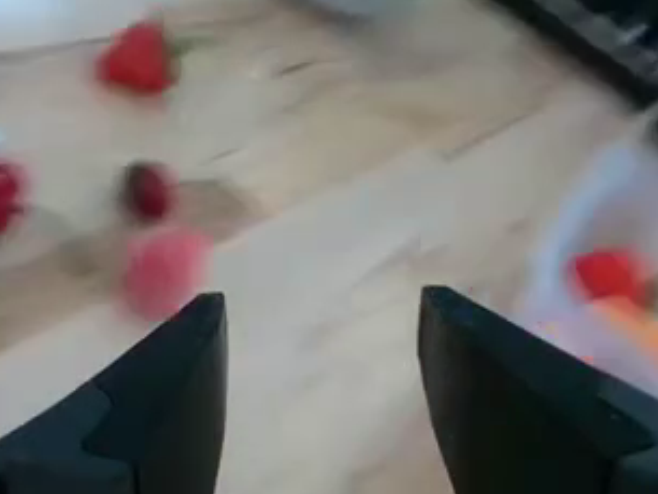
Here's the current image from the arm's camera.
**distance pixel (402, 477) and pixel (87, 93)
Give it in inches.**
8.0 inches.

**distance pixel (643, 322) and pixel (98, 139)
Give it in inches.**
9.6 inches.

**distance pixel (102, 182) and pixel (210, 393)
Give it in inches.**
7.8 inches.

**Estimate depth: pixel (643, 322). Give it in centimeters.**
31.2 centimeters.

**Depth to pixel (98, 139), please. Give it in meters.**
0.281 meters.

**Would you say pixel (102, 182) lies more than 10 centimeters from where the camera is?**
Yes.

